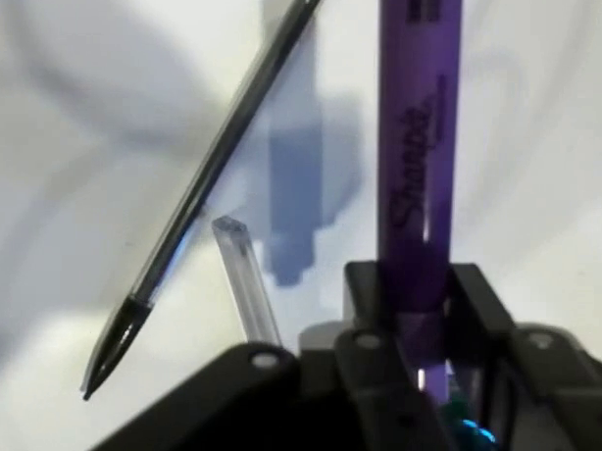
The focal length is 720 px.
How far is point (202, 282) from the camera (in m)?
0.216
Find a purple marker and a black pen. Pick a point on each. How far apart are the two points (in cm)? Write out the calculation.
Purple marker: at (422, 94), depth ≈ 14.4 cm
Black pen: at (230, 134), depth ≈ 20.5 cm
Offset across the image ≈ 4.3 cm
Depth offset = 20.5 − 14.4 = 6.1 cm
Distance = √(offset across the image² + depth offset²) = √(4.3² + 6.1²) = 7.5 cm
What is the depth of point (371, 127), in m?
0.230
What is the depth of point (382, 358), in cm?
12.3
